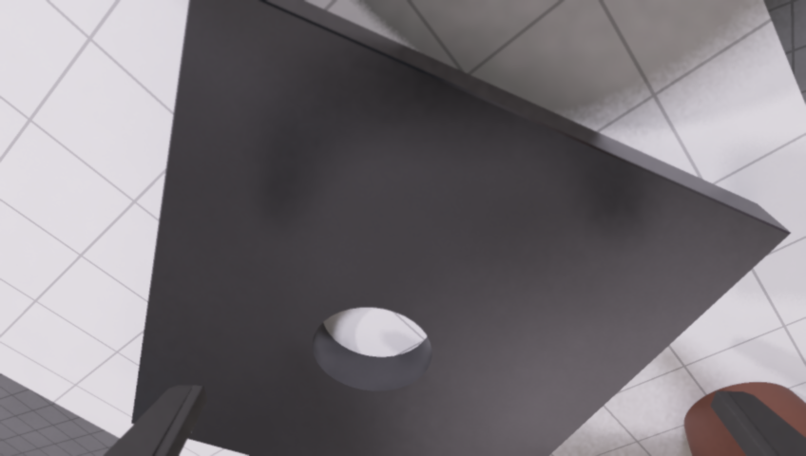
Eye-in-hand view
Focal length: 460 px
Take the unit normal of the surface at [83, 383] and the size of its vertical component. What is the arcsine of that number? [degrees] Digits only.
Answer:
90
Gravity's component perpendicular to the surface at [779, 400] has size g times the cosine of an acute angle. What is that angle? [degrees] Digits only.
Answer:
82
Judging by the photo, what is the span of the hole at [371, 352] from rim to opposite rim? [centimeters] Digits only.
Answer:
3.7
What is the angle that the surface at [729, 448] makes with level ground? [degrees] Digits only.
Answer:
88
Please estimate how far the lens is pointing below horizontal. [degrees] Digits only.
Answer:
57
